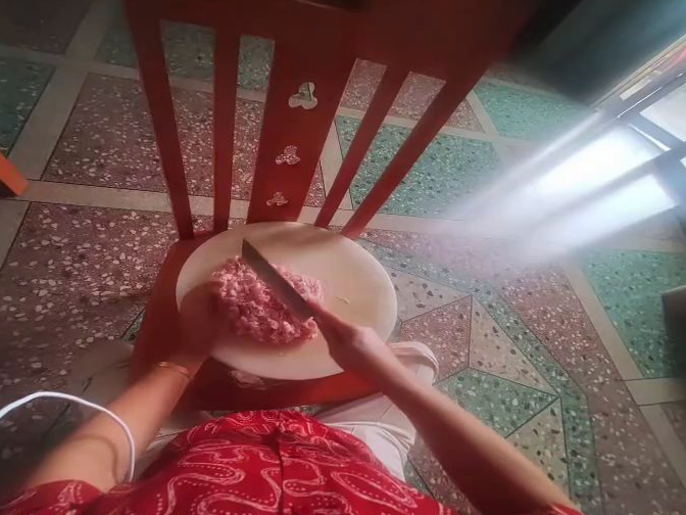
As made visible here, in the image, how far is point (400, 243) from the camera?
1.347 m

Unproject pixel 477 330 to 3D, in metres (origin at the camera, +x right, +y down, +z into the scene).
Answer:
(0.489, 0.359, 1.229)

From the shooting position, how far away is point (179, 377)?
341 mm

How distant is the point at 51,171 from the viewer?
3.282ft

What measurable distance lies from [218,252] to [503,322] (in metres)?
1.184

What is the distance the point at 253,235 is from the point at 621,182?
2.889 metres

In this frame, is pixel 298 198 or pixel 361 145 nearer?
pixel 361 145

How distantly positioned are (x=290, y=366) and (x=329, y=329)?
0.172 m

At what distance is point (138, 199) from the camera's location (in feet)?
3.431

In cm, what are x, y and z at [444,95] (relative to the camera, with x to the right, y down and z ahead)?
(12.8, -27.7, 47.7)

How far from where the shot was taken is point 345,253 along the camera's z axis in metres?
0.621

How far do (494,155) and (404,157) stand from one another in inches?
70.53

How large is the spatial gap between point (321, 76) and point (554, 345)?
1454 mm

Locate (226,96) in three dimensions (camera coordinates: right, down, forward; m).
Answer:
(-0.151, -0.269, 0.425)

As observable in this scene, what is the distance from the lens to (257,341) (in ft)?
1.496

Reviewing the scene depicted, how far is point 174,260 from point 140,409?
32.5 centimetres

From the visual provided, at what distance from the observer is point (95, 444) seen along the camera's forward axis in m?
0.231

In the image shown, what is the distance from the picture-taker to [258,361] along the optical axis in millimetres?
451

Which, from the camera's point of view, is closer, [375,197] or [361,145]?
[361,145]

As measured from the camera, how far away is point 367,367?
0.324 meters
